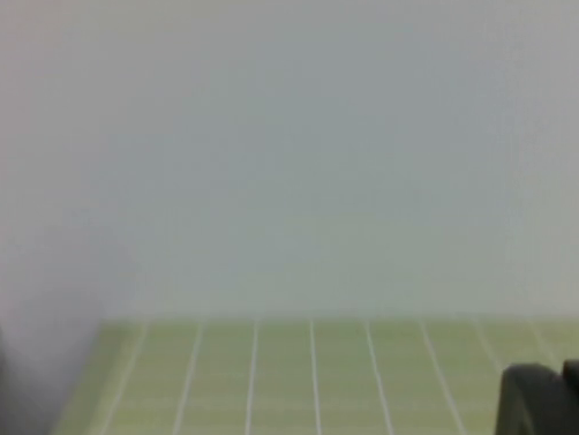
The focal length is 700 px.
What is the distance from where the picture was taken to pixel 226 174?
541 mm

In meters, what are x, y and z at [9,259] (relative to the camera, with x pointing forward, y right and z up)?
(0.566, -0.227, -0.034)

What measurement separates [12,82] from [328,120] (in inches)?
9.14

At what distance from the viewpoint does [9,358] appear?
603 mm

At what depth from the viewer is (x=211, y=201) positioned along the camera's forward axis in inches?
21.56

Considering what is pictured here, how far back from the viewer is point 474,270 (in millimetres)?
572

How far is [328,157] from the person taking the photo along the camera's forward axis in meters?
0.54

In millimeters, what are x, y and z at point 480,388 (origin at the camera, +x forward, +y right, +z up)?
(482, 131, -118)

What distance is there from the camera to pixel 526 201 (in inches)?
21.63

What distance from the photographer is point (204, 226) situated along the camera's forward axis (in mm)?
556

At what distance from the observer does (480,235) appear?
1.839 ft

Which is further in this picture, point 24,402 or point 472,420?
point 24,402

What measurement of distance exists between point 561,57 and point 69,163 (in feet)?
1.21

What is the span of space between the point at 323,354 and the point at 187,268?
0.436 ft

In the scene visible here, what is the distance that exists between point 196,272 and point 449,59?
0.839 feet

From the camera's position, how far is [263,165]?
53.8 cm

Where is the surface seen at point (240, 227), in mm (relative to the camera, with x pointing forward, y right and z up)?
(556, -39, -8)

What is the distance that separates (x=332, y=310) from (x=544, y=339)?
16.6cm

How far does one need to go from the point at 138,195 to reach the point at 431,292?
0.25m
